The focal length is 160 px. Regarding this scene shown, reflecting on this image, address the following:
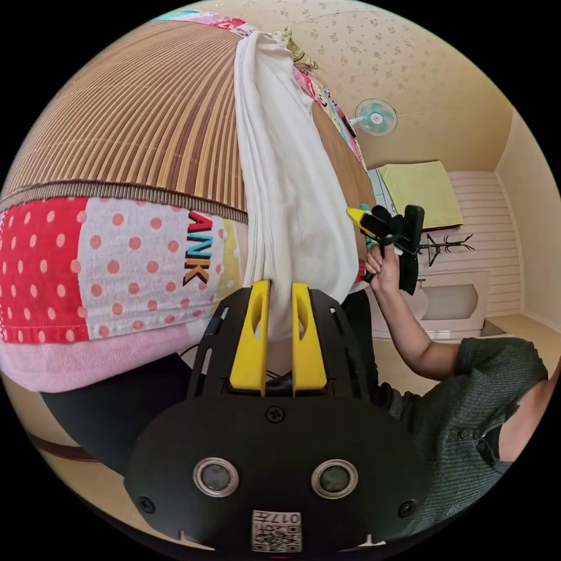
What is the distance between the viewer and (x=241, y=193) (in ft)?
0.60

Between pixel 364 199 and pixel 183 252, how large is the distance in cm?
98.1

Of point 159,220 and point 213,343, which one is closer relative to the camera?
point 213,343

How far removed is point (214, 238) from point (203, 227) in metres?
0.02

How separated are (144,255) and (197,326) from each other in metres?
0.10

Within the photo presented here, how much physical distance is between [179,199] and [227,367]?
152 mm

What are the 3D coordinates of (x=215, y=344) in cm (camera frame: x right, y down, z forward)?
(-3.4, 2.9, 7.6)

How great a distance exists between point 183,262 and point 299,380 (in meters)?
0.14

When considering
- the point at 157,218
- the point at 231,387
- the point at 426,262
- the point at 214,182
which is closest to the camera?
the point at 231,387

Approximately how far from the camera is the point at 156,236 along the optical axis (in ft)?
0.38

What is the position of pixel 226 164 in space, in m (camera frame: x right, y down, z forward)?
(-0.071, -0.153, 0.166)

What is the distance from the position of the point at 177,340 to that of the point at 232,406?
0.498 ft

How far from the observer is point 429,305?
182.7cm

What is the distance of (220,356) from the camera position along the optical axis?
0.231ft

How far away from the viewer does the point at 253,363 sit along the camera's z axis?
0.228ft

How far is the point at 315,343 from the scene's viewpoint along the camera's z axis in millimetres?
79

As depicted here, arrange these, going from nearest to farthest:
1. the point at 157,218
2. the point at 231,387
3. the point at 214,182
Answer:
the point at 231,387, the point at 157,218, the point at 214,182

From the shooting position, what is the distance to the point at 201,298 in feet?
0.56

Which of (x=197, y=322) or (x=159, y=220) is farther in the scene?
(x=197, y=322)

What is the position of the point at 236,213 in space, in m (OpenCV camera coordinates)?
(-0.055, -0.087, 0.181)

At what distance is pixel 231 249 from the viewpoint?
181 millimetres

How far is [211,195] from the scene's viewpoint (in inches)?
6.02

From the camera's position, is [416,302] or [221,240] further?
[416,302]
